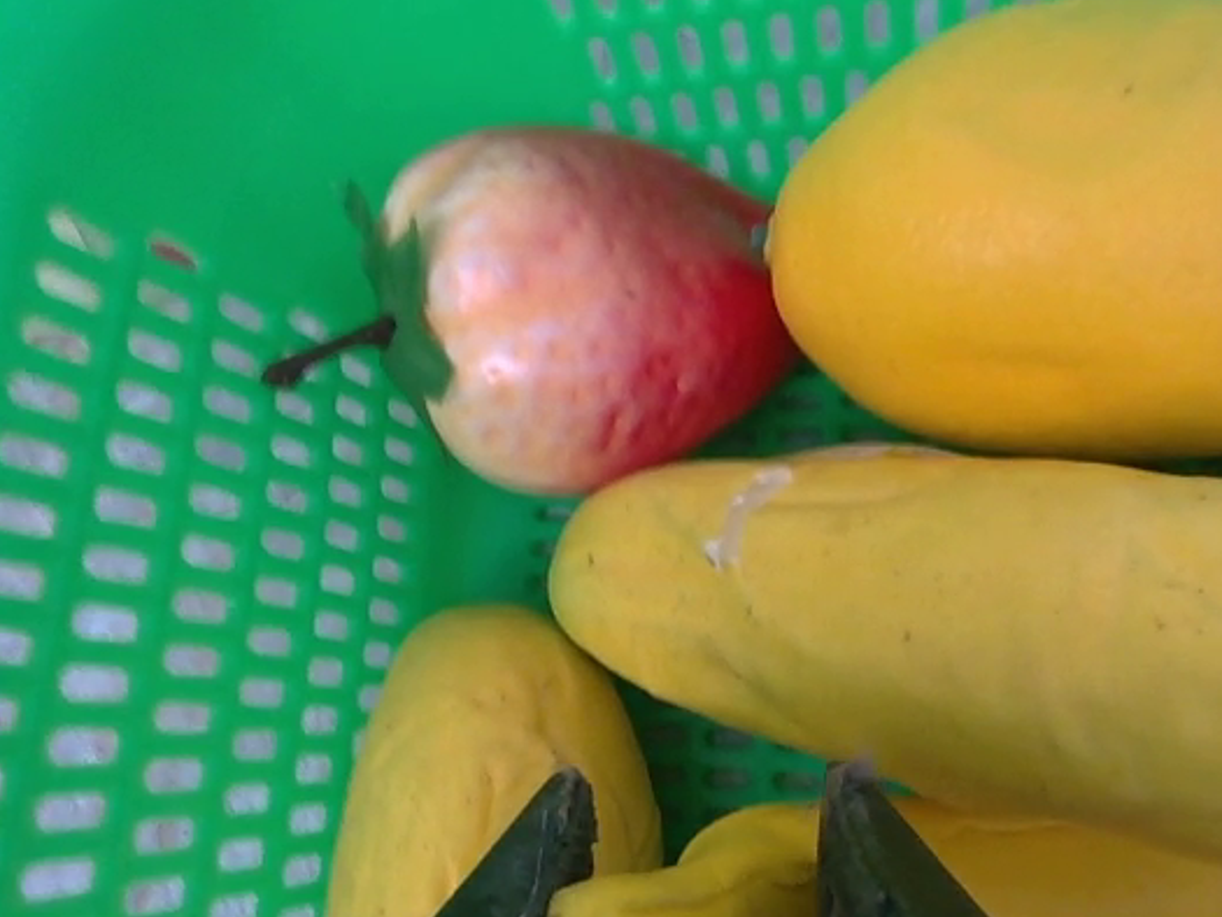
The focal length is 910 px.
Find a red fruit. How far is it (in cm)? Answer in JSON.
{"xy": [587, 280], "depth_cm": 12.7}
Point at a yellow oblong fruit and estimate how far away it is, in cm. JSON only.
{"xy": [1109, 229], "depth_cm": 10.3}
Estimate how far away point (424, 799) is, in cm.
12.4
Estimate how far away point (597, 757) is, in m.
0.134
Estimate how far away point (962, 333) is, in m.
0.115
